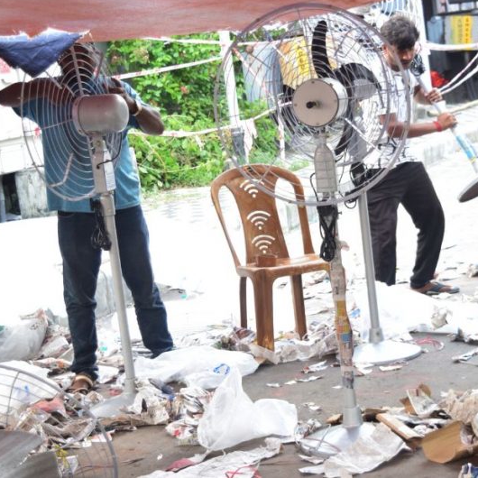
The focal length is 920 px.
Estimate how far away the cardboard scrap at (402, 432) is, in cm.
415.6
